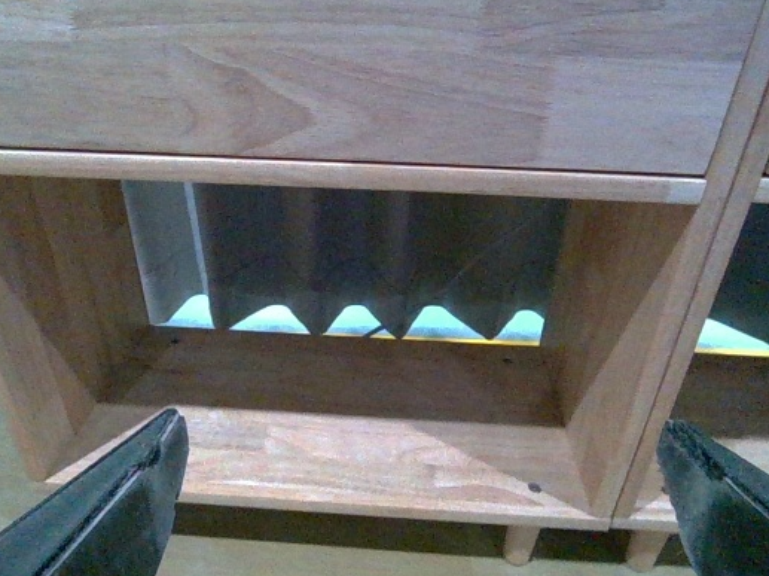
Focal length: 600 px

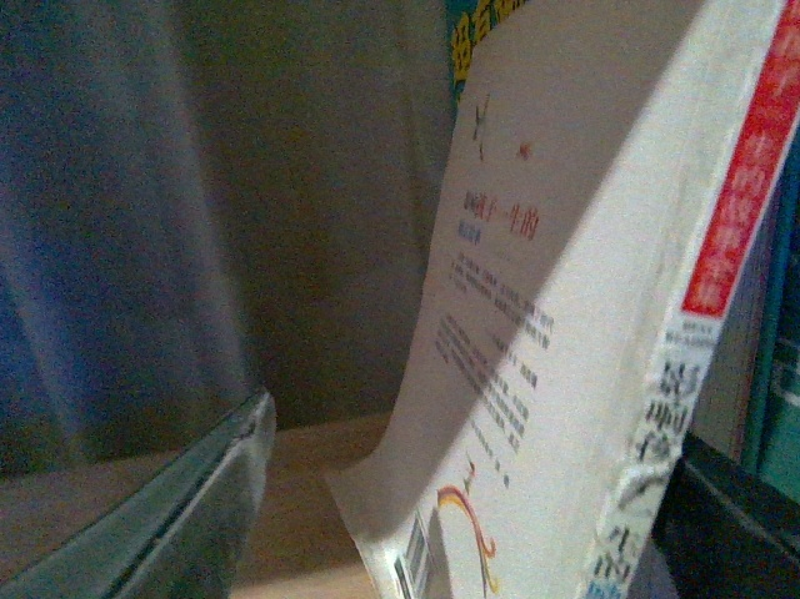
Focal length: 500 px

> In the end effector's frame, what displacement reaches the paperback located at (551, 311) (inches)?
right by 0.9 inches; up by 0.7 inches; forward by 0.5 inches
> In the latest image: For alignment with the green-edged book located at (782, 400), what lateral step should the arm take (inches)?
right by 3.6 inches
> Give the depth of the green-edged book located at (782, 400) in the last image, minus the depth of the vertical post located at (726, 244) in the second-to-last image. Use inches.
-11.0 inches
